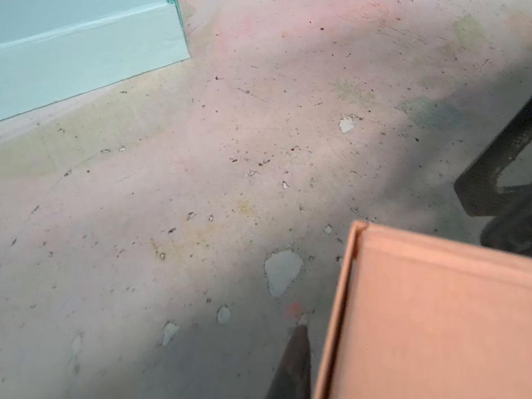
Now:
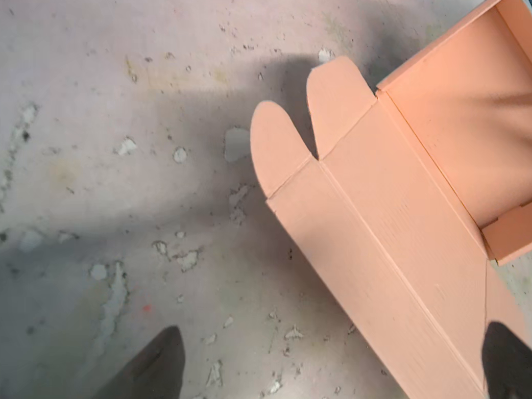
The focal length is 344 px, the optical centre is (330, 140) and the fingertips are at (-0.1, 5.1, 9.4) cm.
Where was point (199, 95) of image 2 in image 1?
[228, 238]
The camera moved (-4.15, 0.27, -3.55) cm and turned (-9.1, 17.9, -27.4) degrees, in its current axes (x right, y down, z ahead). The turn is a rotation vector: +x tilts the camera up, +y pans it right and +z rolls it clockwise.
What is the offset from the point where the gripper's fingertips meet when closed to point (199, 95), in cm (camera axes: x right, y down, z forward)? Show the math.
In image 1: (228, 238)
Lens distortion: small
With the camera's turn undone = (228, 238) rotated by (9.1, -17.9, 27.4) degrees = (74, 101)
Shift in x = 74 - 199 = -125 px
Pixels from centre = 74 - 330 = -256 px
Depth = (focal length · move right - pixels from centre · move ahead) / shift = (344 · (-4.15) - (-256) · (-3.55)) / (-125) = (-1427.6 - 908.8) / (-125) = -2336.4 / (-125) = 18.7 cm
Right of the camera = (x - centre x) · depth / focal length = (199 - 330) · 18.7 / 344 = -7.1 cm
Down from the camera = (y - centre y) · depth / focal length = (95 - 140) · 18.7 / 344 = -2.4 cm
From the fingertips = (right, down, depth) - fingertips = (-7.1, -2.4, 18.7) - (-0.1, 5.1, 9.4) = (-7.0, -7.5, 9.3) cm
Is that point where the fingertips would close? no
